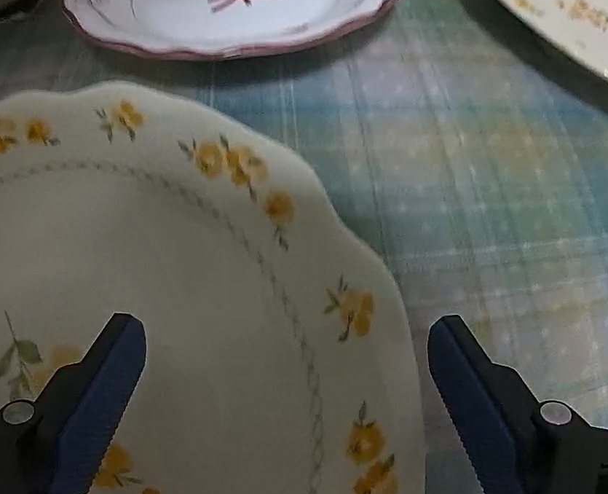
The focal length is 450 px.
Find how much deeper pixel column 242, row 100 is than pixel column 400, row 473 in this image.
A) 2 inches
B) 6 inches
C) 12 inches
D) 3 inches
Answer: D
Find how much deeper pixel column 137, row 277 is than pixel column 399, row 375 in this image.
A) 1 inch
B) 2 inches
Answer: A
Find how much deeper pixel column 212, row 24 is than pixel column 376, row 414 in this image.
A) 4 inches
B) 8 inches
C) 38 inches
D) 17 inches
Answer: A
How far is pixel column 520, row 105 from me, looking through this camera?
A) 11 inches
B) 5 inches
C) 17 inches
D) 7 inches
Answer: D
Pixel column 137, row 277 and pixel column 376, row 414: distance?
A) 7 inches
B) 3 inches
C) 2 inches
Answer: B
